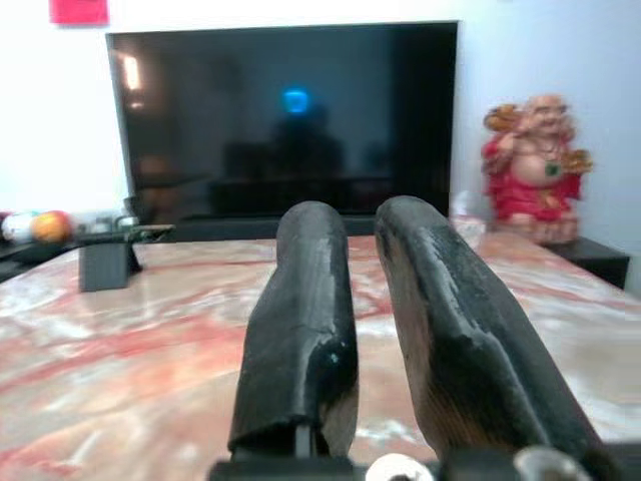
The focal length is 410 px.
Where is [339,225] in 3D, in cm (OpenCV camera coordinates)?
(0.4, -0.2, 8.7)

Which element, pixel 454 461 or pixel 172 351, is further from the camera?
pixel 172 351

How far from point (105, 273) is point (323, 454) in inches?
23.19

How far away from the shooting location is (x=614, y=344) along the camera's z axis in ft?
1.216

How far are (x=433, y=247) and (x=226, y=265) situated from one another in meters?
0.612

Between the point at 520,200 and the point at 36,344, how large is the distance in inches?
49.44

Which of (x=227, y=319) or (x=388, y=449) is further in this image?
(x=227, y=319)

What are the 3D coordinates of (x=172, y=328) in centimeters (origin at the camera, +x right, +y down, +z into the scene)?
(-16.0, 10.2, 44.1)

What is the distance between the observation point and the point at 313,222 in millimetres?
84

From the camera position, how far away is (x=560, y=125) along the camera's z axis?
4.013 ft

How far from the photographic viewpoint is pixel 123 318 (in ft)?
1.543

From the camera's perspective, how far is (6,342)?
42.8 centimetres

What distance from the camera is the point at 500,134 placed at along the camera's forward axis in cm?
125.2

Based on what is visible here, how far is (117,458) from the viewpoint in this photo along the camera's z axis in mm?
264

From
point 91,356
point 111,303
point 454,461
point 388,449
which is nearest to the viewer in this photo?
point 454,461

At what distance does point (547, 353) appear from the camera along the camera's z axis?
0.227ft

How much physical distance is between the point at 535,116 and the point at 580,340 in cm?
103.2

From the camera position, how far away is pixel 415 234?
0.255 feet

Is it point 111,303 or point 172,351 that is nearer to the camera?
point 172,351

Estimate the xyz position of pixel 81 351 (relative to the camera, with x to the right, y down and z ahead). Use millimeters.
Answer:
(-238, 116, 401)

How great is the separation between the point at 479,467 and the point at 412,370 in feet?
0.068

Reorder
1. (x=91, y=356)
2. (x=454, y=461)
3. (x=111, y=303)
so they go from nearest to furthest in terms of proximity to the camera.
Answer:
1. (x=454, y=461)
2. (x=91, y=356)
3. (x=111, y=303)

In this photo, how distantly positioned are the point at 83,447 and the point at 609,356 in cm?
42.8
